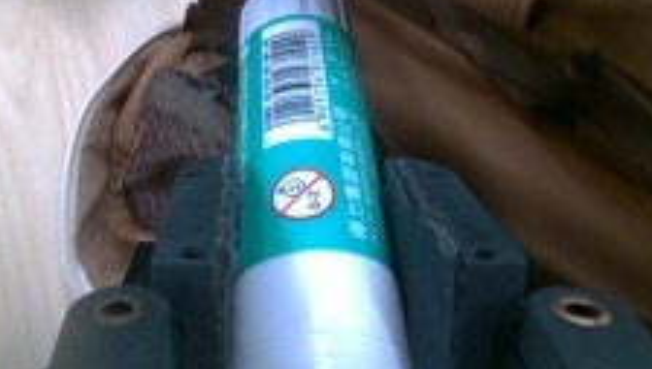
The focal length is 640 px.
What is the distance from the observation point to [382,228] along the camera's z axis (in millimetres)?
100

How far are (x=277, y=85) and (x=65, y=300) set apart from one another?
0.317 feet

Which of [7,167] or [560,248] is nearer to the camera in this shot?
[560,248]

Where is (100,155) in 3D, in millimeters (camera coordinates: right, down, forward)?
(-63, -8, 170)

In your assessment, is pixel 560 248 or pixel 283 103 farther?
pixel 560 248

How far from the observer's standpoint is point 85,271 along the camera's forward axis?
0.503ft

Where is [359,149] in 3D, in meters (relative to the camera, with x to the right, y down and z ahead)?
(0.006, -0.006, 0.114)

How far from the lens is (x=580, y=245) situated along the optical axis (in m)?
0.164

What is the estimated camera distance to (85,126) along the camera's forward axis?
16.8cm

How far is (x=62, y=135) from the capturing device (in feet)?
0.676

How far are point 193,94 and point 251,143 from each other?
4.6 centimetres

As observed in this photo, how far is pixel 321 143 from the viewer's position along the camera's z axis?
0.356 ft

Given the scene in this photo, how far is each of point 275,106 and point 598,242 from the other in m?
0.090

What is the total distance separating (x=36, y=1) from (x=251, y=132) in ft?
0.549

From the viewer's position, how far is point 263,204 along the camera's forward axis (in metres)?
0.099

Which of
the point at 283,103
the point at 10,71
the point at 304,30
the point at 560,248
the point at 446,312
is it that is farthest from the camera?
the point at 10,71

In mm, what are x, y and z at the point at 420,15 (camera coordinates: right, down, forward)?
(24, -44, 169)

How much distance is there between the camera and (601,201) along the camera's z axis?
161 millimetres

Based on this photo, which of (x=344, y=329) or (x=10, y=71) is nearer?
(x=344, y=329)

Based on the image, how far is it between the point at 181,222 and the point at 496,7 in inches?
2.47

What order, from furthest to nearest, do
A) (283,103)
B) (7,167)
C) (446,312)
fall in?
(7,167)
(283,103)
(446,312)

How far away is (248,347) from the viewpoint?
8.5 centimetres
